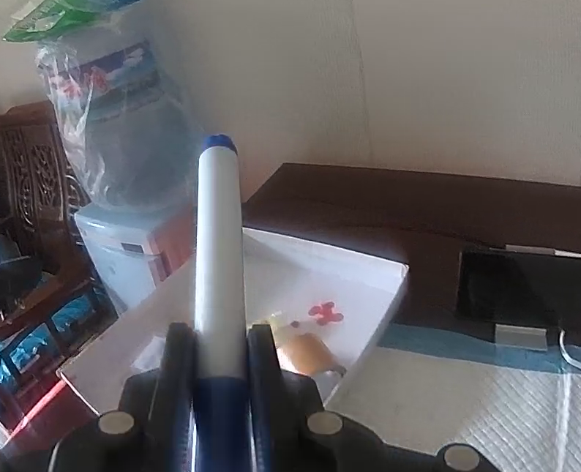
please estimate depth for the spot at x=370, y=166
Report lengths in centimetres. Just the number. 81.0
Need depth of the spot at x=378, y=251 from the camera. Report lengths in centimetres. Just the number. 57.0
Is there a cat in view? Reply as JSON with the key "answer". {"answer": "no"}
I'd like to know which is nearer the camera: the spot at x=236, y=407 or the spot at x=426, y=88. spot at x=236, y=407
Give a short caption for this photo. Gripper holding a marker-like object before an open box
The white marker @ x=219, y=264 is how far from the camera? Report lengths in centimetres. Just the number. 13.0
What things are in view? A white and blue marker-like object, dark gripper fingers, an open white box with small items in it, a plastic-wrapped water bottle, a carved wooden chair, and a dark wooden panel.
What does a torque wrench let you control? How tightly a fastener is turned
